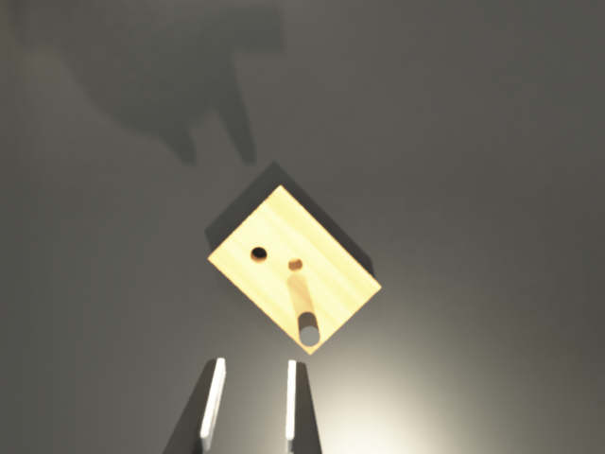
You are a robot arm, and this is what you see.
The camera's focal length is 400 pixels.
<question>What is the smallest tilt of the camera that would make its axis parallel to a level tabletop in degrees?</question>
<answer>81</answer>
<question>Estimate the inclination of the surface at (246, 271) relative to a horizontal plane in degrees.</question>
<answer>0</answer>
